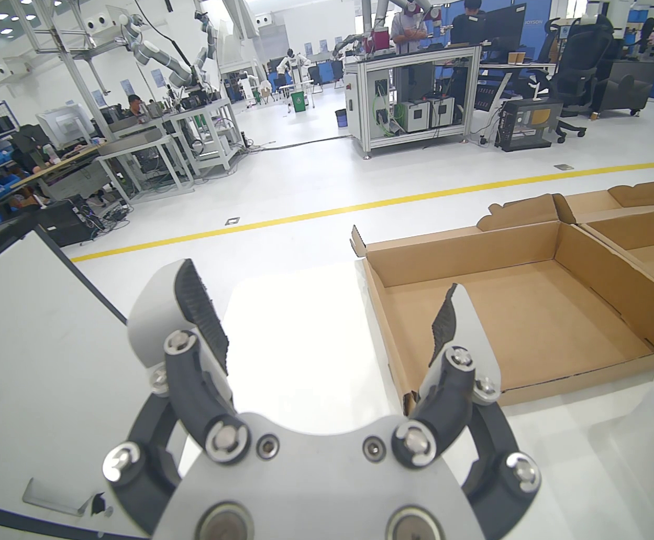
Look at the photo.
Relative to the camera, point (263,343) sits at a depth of 14.4 inches.
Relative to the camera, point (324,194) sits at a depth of 93.5 inches.
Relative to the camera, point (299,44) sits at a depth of 219.9 inches.
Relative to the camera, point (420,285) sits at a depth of 16.0 inches.
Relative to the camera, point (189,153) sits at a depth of 125.7 inches.
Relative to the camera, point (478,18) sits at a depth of 95.5 inches.
